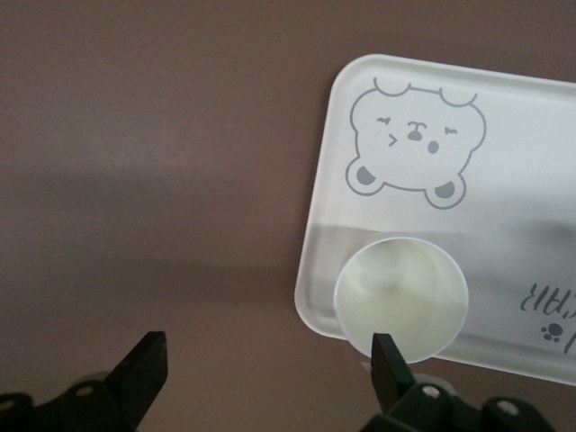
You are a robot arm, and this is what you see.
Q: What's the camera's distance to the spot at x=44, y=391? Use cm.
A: about 33 centimetres
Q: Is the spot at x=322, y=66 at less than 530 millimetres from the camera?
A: yes
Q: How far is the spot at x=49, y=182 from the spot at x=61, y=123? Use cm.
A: about 5 centimetres
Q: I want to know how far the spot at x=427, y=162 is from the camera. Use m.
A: about 0.27 metres
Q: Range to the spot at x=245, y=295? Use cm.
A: about 30 centimetres
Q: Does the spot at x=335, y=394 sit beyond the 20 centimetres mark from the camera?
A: yes
